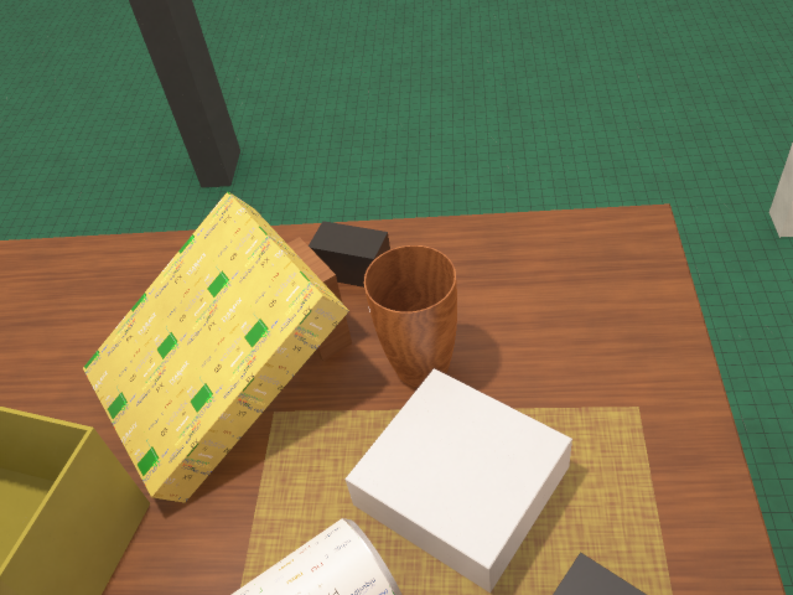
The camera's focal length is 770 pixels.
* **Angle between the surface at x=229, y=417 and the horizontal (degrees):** 89°
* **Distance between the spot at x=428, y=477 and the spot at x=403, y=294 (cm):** 16.6 cm
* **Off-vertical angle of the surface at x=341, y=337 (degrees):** 0°
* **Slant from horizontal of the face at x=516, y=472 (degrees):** 0°
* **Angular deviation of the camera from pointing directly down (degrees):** 42°
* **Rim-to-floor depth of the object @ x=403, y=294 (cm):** 11.0 cm
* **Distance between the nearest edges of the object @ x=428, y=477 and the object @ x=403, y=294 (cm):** 0.6 cm
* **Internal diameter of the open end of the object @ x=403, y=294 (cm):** 6.9 cm
